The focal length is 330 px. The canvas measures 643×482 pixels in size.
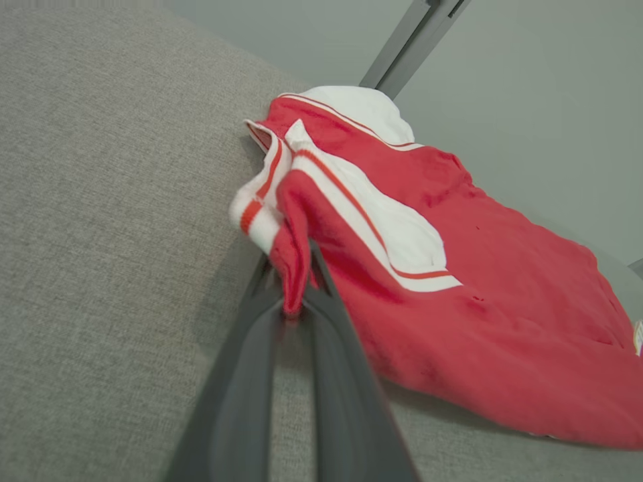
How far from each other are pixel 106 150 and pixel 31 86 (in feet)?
0.20

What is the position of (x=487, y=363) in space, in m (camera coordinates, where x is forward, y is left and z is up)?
(0.180, -0.086, -0.063)

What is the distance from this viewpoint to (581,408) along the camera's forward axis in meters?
0.21

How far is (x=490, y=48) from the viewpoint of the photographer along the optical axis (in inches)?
23.32

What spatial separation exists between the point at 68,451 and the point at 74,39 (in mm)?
241

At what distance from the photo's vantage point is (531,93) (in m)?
0.66

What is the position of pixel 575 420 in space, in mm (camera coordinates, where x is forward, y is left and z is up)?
(205, -149, -106)

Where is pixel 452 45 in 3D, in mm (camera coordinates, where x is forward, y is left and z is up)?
(587, -232, 348)

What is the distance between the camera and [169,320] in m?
0.13

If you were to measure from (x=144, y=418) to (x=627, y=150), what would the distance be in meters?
1.01

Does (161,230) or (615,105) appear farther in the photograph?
(615,105)

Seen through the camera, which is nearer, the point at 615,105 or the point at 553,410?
the point at 553,410

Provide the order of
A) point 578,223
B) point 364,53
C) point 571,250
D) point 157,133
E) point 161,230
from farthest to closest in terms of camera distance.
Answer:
point 578,223 > point 364,53 > point 571,250 > point 157,133 > point 161,230

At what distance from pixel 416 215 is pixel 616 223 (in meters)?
0.99

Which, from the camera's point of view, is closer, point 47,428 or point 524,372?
point 47,428

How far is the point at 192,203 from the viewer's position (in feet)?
0.54

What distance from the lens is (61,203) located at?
0.13m

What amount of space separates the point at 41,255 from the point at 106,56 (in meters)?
0.16

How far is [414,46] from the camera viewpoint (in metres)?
0.59

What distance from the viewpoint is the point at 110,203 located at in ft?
0.46

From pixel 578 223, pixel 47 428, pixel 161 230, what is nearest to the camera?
pixel 47 428

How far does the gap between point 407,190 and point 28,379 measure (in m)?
0.26

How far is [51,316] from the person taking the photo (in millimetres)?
106
